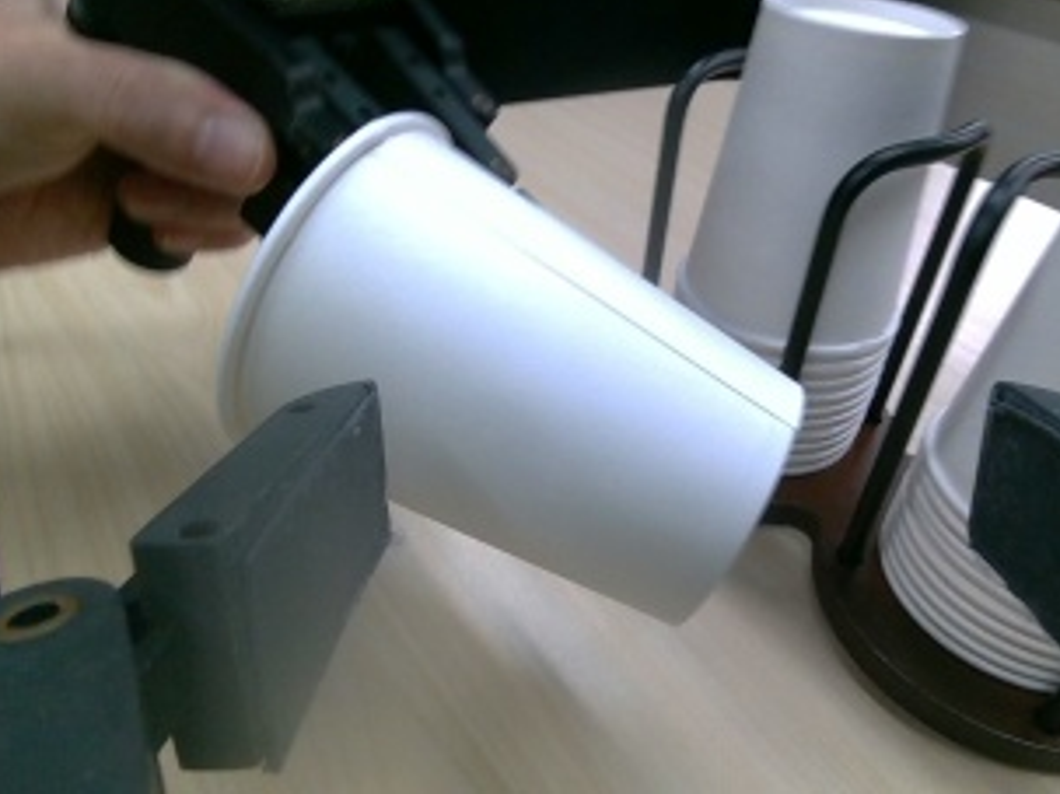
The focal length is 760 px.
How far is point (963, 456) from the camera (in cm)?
19.4
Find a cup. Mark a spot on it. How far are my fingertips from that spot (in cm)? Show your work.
Where the fingertips would meet: at (670, 417), depth ≈ 11.2 cm
Cup: at (519, 390), depth ≈ 13.4 cm
Forward = object depth − fingertip depth = 13.4 − 11.2 = 2.2 cm
Right of the fingertips ≈ -2.5 cm
Down from the fingertips ≈ -0.4 cm
Straight-line distance = √(forward² + right² + down²) = √(2.2² + (-2.5)² + (-0.4)²) = 3.4 cm
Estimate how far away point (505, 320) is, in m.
0.134
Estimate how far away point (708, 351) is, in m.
0.146
